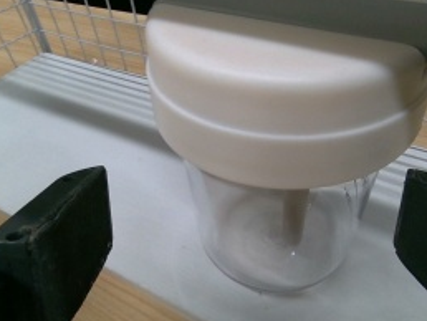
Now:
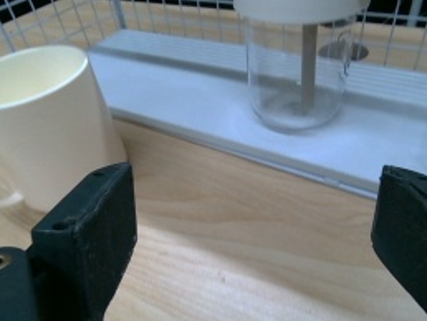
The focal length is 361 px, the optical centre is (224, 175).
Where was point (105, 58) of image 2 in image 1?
[9, 104]
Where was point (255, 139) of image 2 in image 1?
[207, 302]
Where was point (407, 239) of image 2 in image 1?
on the gripper
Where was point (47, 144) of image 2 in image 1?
out of view
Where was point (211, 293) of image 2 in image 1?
out of view
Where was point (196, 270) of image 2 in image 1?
out of view
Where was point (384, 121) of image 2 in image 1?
hidden
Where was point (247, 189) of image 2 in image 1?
out of view
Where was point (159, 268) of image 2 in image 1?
out of view
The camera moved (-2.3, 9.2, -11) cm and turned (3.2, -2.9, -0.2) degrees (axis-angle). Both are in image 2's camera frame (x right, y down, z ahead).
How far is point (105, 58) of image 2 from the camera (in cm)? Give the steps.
Same point in image 1: (9, 104)
Lens distortion: small
With the camera's turn undone = (9, 104) rotated by (-3.2, 2.9, 0.2) degrees = (35, 126)
Shift in x = 35 − 105 = -70 px
Pixels from centre = 35 − 224 = -189 px
Depth = (focal length × move right − pixels from centre × move ahead) ÷ shift = (361 × (-2.3) − (-189) × (-11)) ÷ (-70) = (-830.3 − 2079) ÷ (-70) = -2909.3 ÷ (-70) = 41.6 cm
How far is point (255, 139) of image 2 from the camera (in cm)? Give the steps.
Same point in image 1: (207, 302)
Lens distortion: small
With the camera's turn undone = (207, 302) rotated by (-3.2, 2.9, 0.2) degrees = (225, 325)
Shift in y = 325 − 139 = 186 px
Pixels from centre = 325 − 175 = 150 px
Depth = (focal length × move down − pixels from centre × move ahead) ÷ shift = (361 × 9.2 − 150 × (-11)) ÷ 186 = (3321.2 − (-1650)) ÷ 186 = 4971.2 ÷ 186 = 26.7 cm
